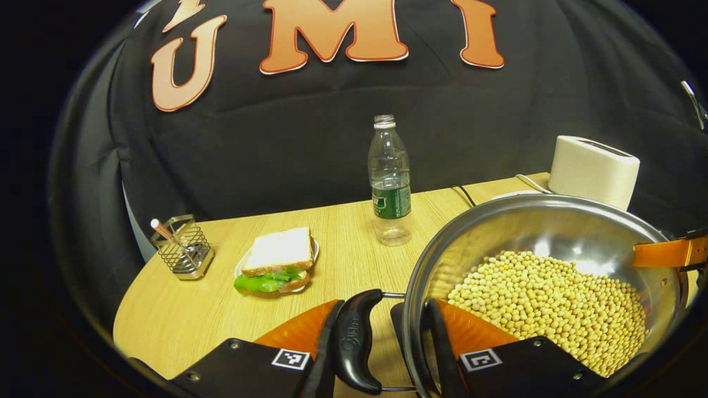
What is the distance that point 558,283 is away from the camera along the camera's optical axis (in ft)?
0.40

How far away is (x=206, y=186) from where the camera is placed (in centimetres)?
46.3

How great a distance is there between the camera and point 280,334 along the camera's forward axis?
87 millimetres

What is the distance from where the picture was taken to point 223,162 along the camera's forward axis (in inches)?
17.97

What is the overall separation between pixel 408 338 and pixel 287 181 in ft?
1.51

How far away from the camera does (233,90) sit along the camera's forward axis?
385 millimetres

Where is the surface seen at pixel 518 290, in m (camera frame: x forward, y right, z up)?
(0.136, 0.133, -0.090)

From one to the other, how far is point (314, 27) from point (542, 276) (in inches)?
21.71

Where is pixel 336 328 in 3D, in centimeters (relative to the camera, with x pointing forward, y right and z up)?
(9.7, -1.1, -7.5)

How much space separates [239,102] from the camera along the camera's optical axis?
0.40 meters

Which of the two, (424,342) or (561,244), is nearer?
(424,342)

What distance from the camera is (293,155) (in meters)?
0.47

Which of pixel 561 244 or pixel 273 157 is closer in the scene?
pixel 561 244

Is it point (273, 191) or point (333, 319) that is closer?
point (333, 319)

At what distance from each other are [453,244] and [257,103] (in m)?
0.47

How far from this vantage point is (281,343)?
7.9 cm

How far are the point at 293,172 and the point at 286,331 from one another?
0.43 meters
